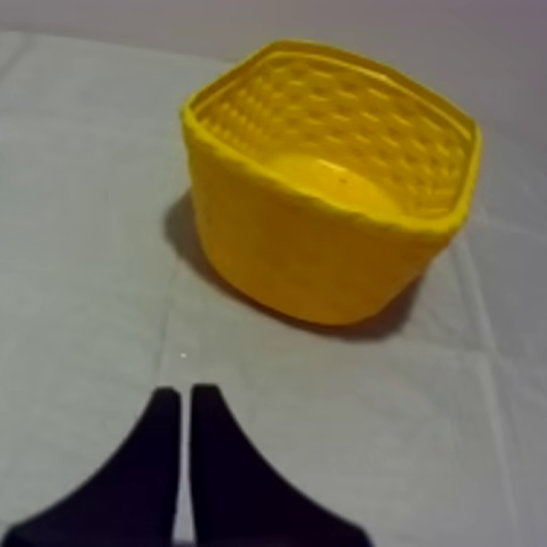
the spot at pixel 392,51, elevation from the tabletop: 5.9 centimetres
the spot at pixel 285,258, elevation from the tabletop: 5.5 centimetres
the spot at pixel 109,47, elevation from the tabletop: 0.0 centimetres
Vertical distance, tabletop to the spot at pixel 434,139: 7.3 centimetres
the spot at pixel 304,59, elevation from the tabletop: 9.3 centimetres
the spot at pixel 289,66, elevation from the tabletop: 8.5 centimetres
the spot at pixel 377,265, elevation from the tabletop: 7.2 centimetres
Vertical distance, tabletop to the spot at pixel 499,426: 0.0 centimetres
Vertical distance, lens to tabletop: 26.6 centimetres
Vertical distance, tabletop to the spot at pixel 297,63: 8.8 centimetres
